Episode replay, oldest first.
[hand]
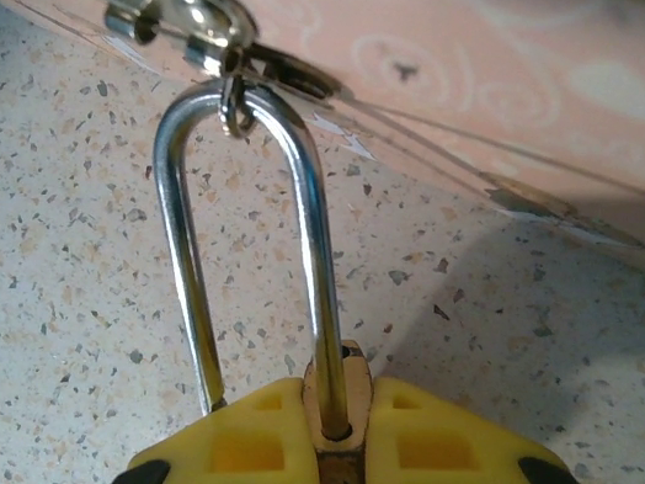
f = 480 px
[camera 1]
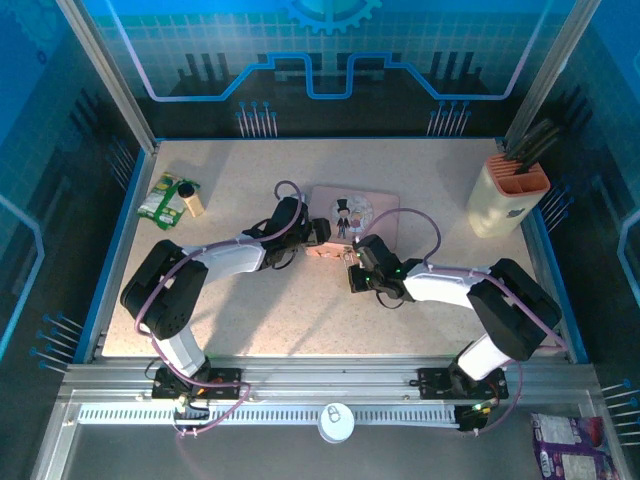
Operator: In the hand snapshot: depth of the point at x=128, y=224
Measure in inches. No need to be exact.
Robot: 5 inches
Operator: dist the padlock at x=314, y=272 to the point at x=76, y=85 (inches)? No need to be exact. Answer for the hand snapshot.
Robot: 4 inches
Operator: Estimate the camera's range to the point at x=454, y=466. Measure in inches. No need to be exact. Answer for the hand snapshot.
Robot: 3 inches
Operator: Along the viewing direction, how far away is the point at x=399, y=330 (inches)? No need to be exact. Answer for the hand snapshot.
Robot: 4 inches
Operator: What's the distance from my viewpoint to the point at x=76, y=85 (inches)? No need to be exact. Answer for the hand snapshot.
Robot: 5 inches
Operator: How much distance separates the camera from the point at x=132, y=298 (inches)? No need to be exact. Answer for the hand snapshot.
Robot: 5 inches
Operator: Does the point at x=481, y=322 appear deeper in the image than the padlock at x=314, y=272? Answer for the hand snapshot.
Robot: yes
